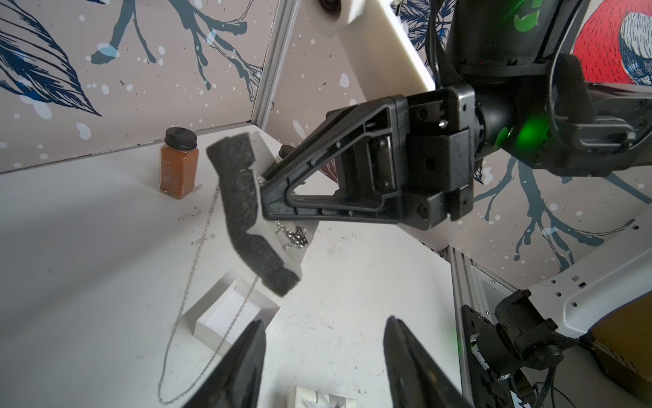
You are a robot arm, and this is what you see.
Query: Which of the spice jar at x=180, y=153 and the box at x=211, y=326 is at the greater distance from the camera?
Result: the spice jar
